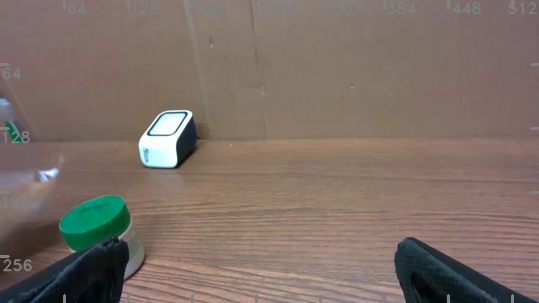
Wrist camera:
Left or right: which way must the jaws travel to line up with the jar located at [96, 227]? Left.
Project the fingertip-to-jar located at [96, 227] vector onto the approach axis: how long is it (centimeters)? 15.0 cm.
